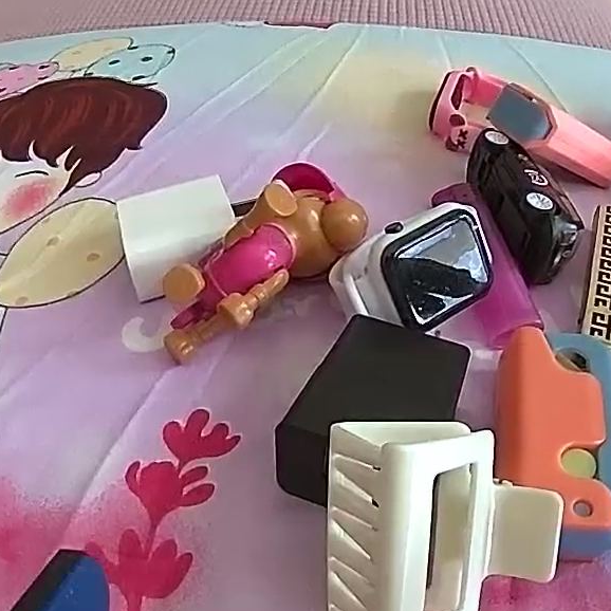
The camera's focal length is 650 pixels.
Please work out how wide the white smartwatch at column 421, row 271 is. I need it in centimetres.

4.9 centimetres.

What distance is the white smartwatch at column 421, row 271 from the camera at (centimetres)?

19.4 centimetres.

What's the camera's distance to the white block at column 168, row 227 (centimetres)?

21.8 centimetres.

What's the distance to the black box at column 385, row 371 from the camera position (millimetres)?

178 millimetres.

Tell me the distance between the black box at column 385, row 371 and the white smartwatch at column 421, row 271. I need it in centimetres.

3.6 centimetres.

